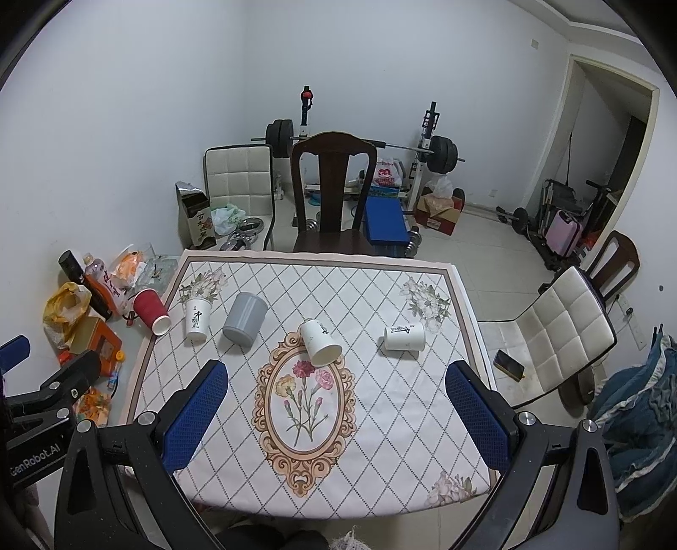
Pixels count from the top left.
Is the width of the white paper cup @ (x=323, y=350) larger than 10 cm? Answer in JSON.
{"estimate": false}
Without touching the camera, which way should the red cup @ (x=149, y=306) be moved sideways so that it's centred horizontally in the frame? Answer in JSON.
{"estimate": "right"}
Direction check: does moving the red cup @ (x=149, y=306) to the white paper cup @ (x=323, y=350) mean going left or right in the image? Answer in JSON.
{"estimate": "right"}
